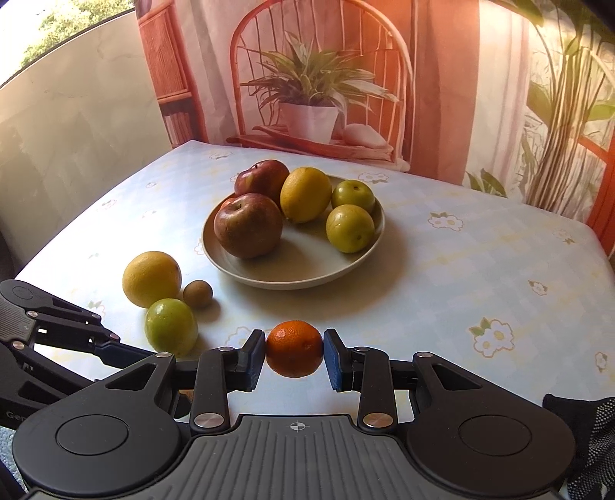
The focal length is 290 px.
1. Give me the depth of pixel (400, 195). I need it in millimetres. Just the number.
365
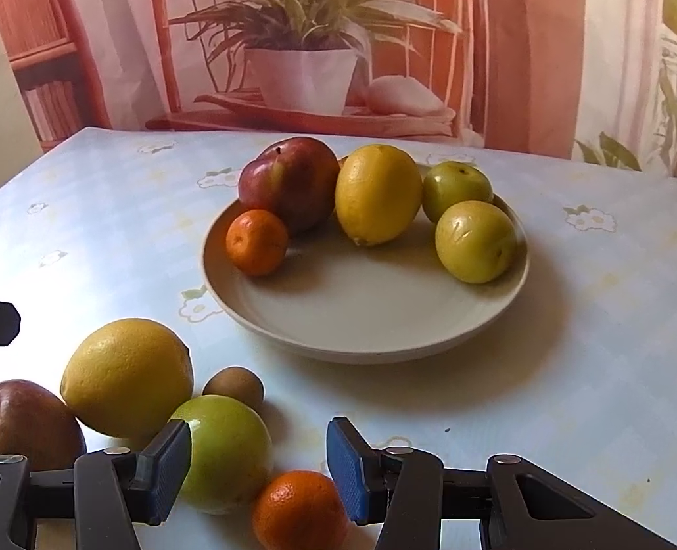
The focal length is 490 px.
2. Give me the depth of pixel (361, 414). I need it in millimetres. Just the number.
225
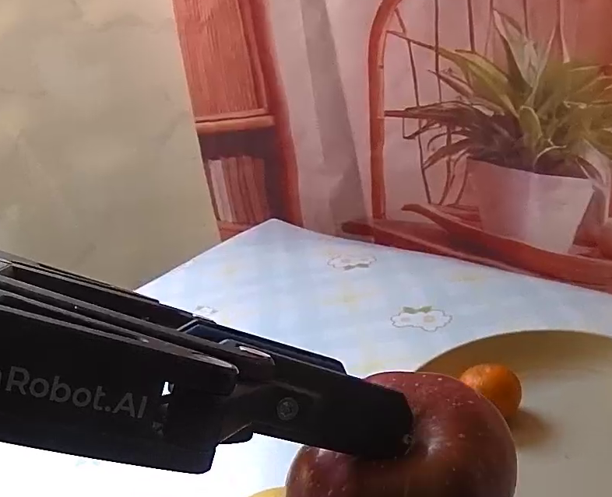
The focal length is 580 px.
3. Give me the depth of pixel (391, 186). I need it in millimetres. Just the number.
707
